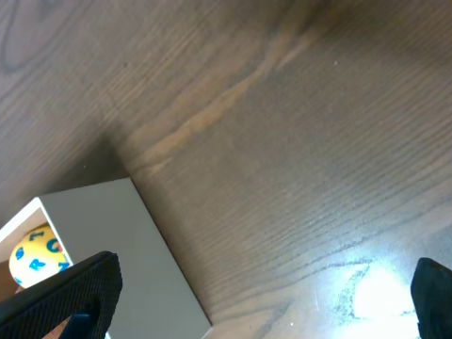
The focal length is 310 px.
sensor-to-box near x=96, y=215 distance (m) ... 0.280
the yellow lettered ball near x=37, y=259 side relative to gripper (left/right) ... left
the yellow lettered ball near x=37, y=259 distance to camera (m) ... 0.286
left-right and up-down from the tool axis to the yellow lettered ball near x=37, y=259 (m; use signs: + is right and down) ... [-0.213, 0.126]
